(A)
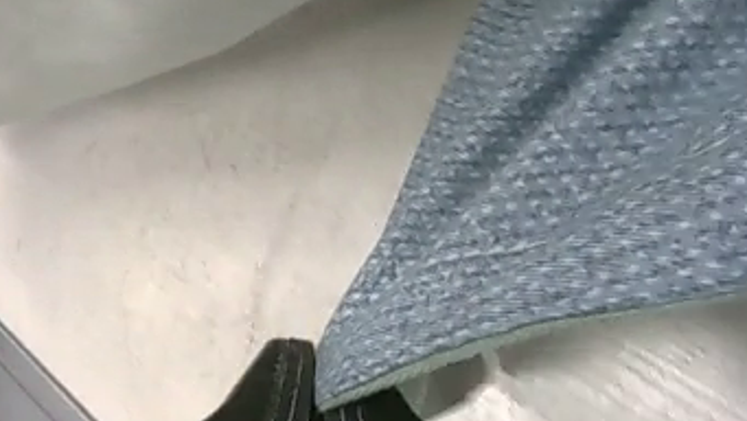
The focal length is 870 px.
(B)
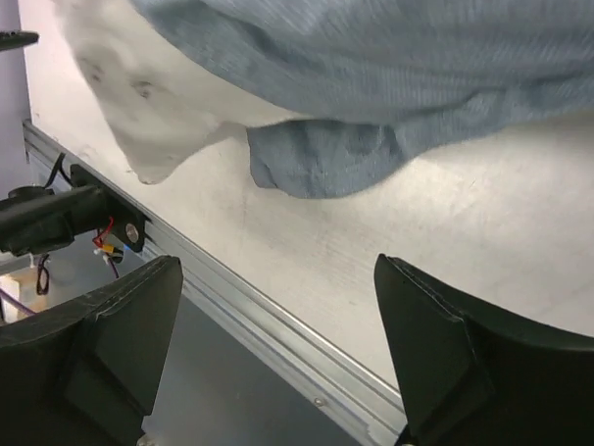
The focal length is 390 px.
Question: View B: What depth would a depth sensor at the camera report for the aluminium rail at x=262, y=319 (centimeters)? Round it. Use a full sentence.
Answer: The range from the camera to the aluminium rail at x=262, y=319 is 44 cm.

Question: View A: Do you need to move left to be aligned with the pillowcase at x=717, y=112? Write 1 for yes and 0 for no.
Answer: 0

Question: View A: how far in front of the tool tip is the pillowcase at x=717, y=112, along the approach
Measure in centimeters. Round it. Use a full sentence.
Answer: In the gripper's forward direction, the gap from the tips to the pillowcase at x=717, y=112 measures 3 cm.

